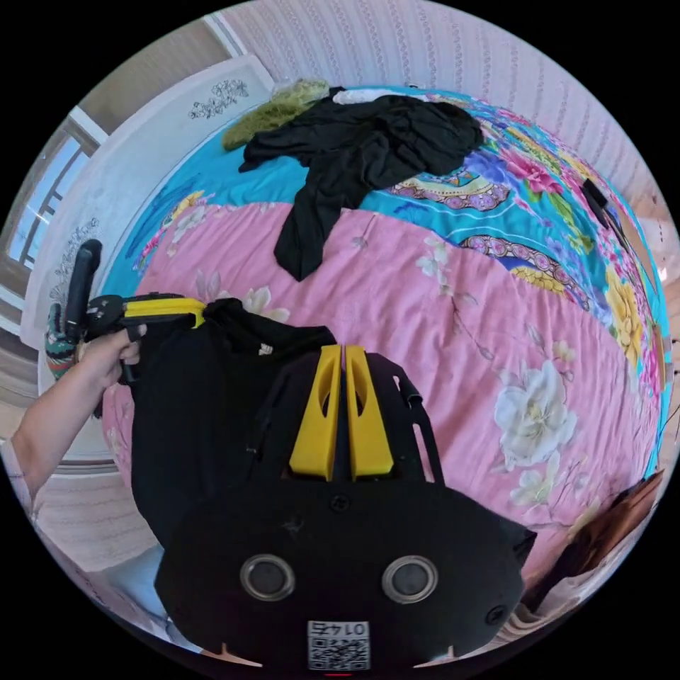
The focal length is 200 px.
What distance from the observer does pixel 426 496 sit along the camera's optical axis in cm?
4.4

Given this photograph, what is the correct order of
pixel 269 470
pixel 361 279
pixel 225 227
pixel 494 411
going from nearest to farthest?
pixel 269 470 → pixel 494 411 → pixel 361 279 → pixel 225 227

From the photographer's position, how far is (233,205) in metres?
0.356

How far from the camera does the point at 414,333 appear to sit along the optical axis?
0.681 feet

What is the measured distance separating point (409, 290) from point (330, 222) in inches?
6.28

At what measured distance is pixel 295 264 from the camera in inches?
10.21

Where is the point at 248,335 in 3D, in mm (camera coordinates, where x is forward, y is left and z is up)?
(241, 121, 17)

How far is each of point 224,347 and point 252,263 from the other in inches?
5.61

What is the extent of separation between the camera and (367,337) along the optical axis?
0.709ft

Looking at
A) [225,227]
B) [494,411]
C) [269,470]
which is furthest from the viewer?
[225,227]

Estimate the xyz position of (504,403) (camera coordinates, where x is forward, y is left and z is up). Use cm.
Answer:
(16.9, -17.9, -6.0)

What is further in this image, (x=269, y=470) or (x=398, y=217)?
(x=398, y=217)

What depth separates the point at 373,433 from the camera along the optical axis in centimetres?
6.9

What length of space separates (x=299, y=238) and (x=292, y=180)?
0.203 meters

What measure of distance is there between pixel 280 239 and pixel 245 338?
166 mm

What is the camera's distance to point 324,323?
0.755 ft

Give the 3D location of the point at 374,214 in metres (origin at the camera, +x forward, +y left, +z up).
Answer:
(0.250, -0.048, 0.196)

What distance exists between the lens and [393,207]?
0.822 feet

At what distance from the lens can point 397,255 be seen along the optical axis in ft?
0.760

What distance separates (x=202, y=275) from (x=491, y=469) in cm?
53.8

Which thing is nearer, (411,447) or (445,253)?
(411,447)

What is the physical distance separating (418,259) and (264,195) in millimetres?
358

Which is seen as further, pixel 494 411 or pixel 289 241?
pixel 289 241
